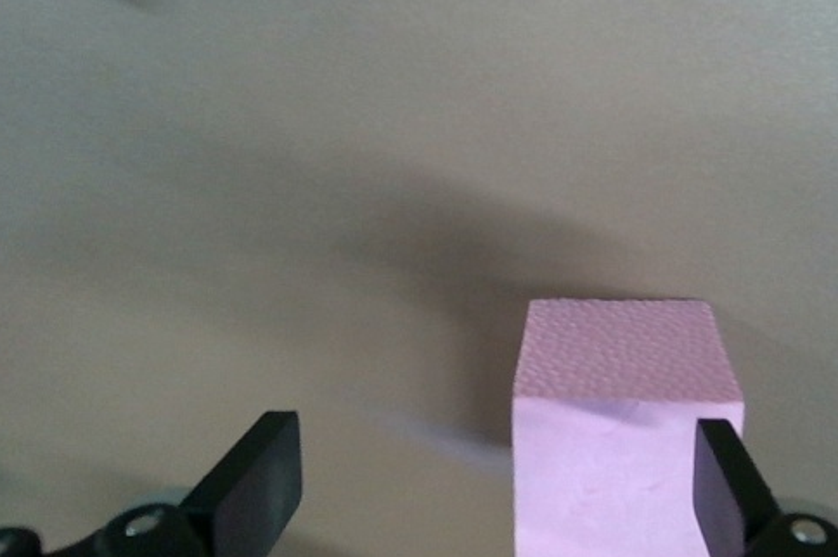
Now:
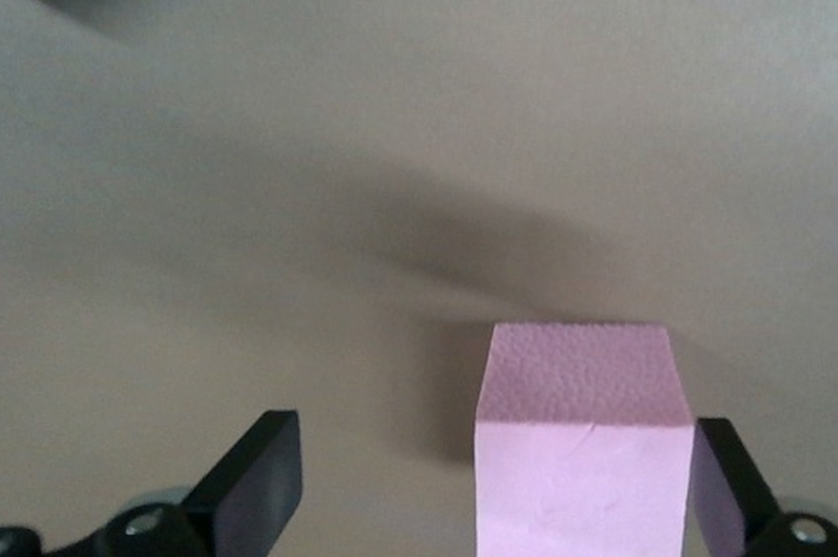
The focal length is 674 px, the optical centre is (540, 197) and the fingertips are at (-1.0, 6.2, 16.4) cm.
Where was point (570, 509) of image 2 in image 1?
[612, 489]
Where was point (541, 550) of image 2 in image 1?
[582, 533]
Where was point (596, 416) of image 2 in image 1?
[639, 391]
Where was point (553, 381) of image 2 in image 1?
[593, 356]
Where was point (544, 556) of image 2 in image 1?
[586, 538]
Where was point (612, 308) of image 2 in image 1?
[651, 286]
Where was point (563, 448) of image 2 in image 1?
[605, 425]
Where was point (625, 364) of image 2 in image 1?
[668, 339]
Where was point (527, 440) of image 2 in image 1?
[567, 416]
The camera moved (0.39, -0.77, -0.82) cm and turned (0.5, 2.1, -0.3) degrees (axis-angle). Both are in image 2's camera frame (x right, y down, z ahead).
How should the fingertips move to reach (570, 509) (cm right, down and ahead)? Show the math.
Match in image 1: (612, 489)
Lens distortion: small
Without the rotation = (612, 489) rotated by (-0.5, -2.1, 0.3) degrees = (586, 495)
Disparity in x = 586 - 570 = 16 px
Pixels from centre = 586 - 540 = 46 px
Depth = (focal length · move right - pixels from centre · move ahead) / disparity = (674 · 0.39 - 46 · (-0.82)) / 16 = (262.86 - (-37.72)) / 16 = 300.58 / 16 = 18.8 cm
Right of the camera = (x - centre x) · depth / focal length = (570 - 540) · 18.8 / 674 = 0.8 cm
Down from the camera = (y - centre y) · depth / focal length = (509 - 197) · 18.8 / 674 = 8.7 cm
From the fingertips = (right, down, depth) - fingertips = (0.8, 8.7, 18.8) - (-1.0, 6.2, 16.4) = (1.8, 2.5, 2.4) cm
Between the fingers? no
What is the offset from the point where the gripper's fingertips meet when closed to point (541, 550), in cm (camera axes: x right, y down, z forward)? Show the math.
Match in image 1: (582, 533)
Lens distortion: small
Without the rotation = (582, 533) rotated by (-0.5, -2.1, 0.3) degrees = (556, 540)
Disparity in x = 556 - 541 = 15 px
Pixels from centre = 556 - 540 = 16 px
Depth = (focal length · move right - pixels from centre · move ahead) / disparity = (674 · 0.39 - 16 · (-0.82)) / 15 = (262.86 - (-13.12)) / 15 = 275.98 / 15 = 18.4 cm
Right of the camera = (x - centre x) · depth / focal length = (541 - 540) · 18.4 / 674 = 0.0 cm
Down from the camera = (y - centre y) · depth / focal length = (550 - 197) · 18.4 / 674 = 9.6 cm
From the fingertips = (right, down, depth) - fingertips = (0.0, 9.6, 18.4) - (-1.0, 6.2, 16.4) = (1.0, 3.4, 2.0) cm
Between the fingers? no
